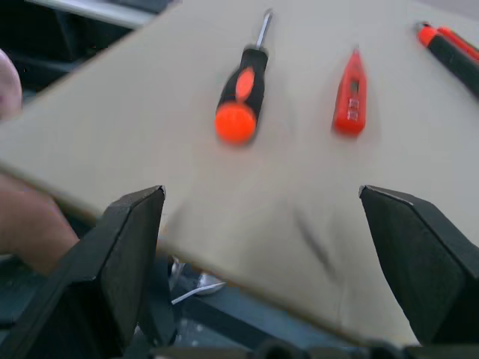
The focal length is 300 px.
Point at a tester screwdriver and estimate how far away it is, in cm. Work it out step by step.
Pixel: (351, 98)
Edge pixels: (338, 92), (366, 93)
Size in the image = sqrt((366 - 338)**2 + (93 - 92)**2) = 28 px
Physical size ~ 1.8 cm
Distance from the camera = focal length * physical size / size in the image = 300 * 1.8 / 28 = 19.3 cm
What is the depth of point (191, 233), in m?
0.130
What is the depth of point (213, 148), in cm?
16.2
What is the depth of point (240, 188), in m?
0.148
